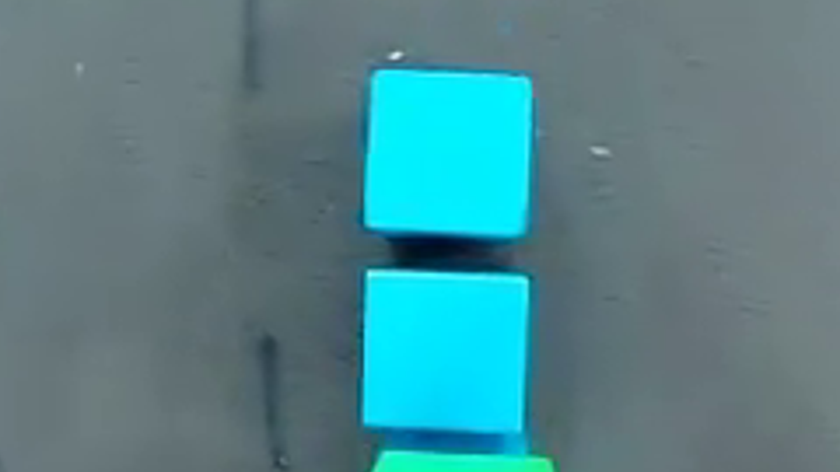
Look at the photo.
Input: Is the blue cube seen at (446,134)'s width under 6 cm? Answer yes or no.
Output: Yes.
